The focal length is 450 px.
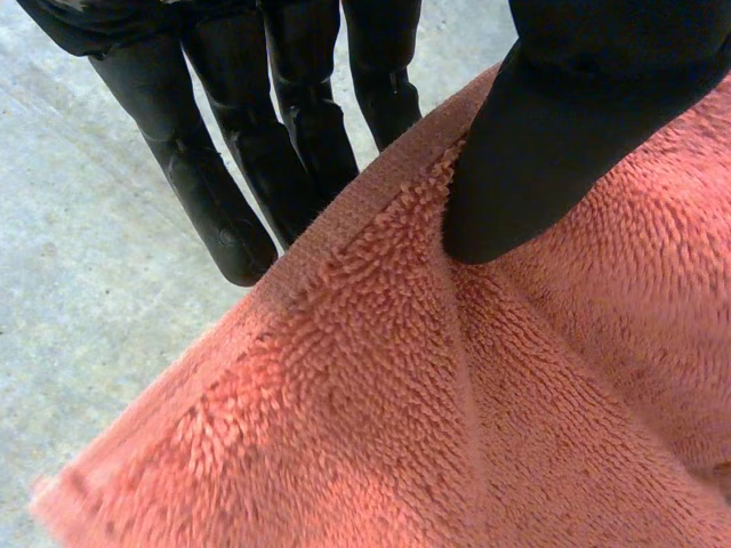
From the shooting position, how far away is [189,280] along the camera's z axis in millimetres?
639

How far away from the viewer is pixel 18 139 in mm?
565

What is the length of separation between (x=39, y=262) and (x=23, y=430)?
20.8 cm

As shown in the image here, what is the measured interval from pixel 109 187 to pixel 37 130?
0.107 metres

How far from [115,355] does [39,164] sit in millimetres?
265

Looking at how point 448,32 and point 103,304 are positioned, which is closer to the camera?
point 103,304

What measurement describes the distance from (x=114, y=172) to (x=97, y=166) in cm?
2.2

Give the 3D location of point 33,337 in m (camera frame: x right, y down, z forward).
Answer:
(-0.415, 0.074, 0.553)

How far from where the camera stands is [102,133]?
0.607m

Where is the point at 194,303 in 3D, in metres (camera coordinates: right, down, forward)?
(-0.245, 0.036, 0.639)

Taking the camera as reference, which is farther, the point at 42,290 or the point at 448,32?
the point at 448,32

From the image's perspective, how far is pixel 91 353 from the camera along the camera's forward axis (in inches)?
22.79

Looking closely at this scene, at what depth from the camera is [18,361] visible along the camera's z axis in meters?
0.544

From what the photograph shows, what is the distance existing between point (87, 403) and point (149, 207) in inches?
10.70

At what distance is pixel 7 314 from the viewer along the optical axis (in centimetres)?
54.4

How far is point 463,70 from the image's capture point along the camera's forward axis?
90.1cm

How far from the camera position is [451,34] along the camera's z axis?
896mm

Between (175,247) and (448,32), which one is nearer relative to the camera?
(175,247)

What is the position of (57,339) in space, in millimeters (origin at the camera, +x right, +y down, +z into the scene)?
(-392, 79, 564)

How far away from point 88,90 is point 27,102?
7.2 centimetres

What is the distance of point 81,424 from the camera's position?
0.567m
